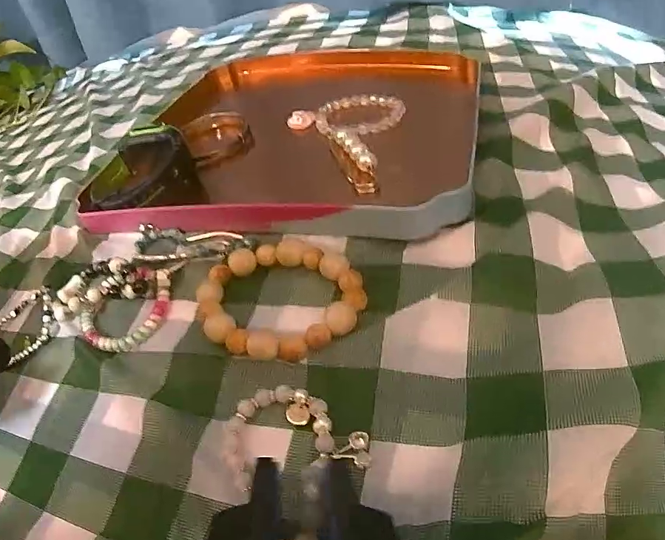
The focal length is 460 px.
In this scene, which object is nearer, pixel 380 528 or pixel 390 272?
pixel 380 528

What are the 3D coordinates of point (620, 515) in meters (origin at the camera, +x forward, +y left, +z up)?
(0.102, -0.090, -0.069)

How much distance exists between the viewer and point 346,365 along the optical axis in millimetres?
161

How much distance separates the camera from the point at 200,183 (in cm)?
28.1

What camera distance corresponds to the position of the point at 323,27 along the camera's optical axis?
543 millimetres

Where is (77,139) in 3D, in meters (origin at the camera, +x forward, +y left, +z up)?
(0.413, 0.261, 0.149)

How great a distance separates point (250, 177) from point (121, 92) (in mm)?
355

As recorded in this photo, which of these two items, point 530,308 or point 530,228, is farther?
point 530,228

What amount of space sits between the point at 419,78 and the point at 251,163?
0.173 meters

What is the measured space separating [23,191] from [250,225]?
0.935 ft

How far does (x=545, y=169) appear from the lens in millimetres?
235

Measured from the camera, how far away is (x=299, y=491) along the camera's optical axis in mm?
128

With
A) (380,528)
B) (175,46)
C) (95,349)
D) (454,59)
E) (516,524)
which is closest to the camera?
(380,528)

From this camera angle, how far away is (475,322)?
165 mm

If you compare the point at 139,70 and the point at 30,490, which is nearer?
the point at 30,490

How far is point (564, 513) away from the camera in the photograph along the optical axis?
0.103m

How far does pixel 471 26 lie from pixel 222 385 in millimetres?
488

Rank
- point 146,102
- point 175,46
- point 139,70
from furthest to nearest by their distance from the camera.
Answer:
point 175,46 > point 139,70 > point 146,102

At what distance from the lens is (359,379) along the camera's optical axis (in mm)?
156

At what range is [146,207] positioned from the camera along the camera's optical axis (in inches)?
10.27

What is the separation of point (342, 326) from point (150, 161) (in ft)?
0.599

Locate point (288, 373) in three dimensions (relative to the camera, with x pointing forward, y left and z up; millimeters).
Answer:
(163, 16, -38)

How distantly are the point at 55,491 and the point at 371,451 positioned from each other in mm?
124
